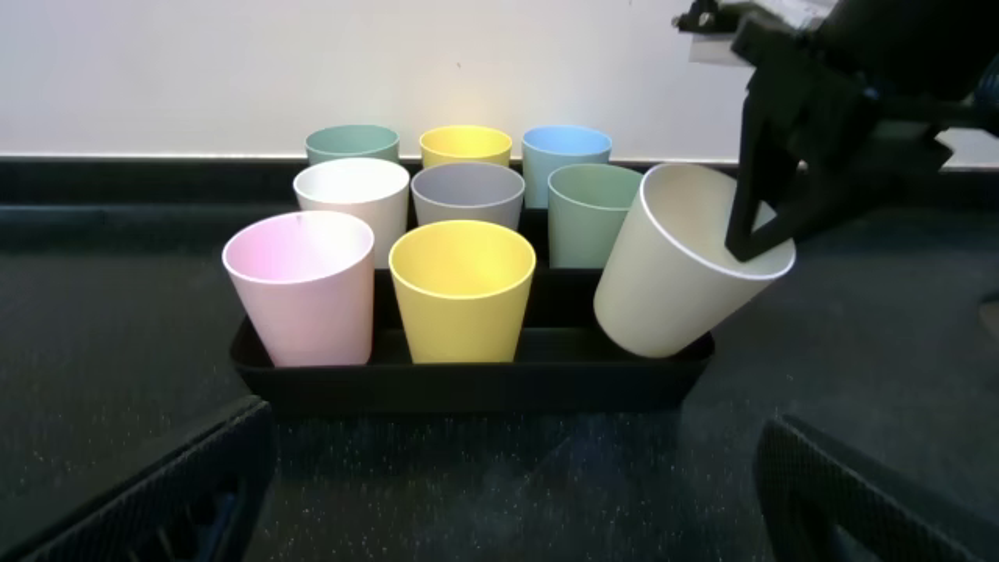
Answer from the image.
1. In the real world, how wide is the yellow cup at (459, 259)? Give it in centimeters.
6.5cm
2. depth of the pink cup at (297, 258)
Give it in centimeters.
29.5cm
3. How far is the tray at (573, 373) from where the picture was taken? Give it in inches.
10.4in
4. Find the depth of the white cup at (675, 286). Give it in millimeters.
234mm
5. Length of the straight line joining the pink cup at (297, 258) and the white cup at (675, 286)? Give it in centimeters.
20.8cm
